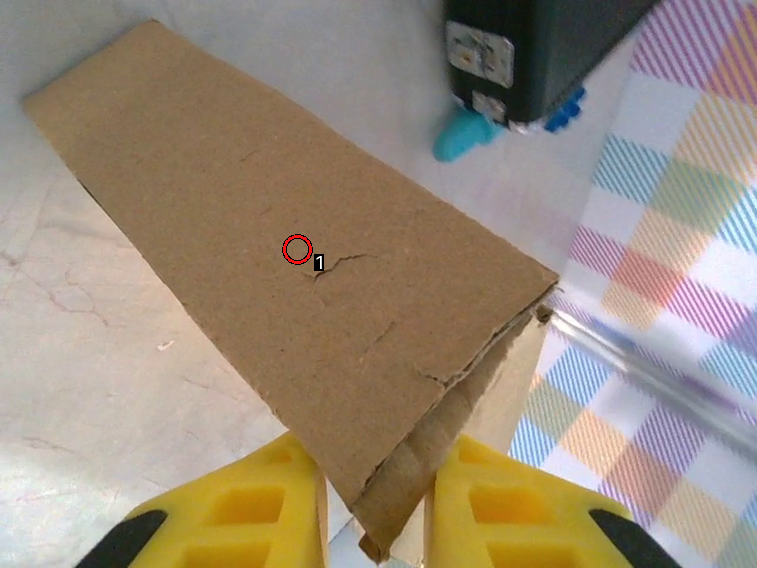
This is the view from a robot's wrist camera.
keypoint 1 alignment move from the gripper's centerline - Left: 0.6 inches / up: 1.5 inches
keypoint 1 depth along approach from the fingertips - 0.7 inches
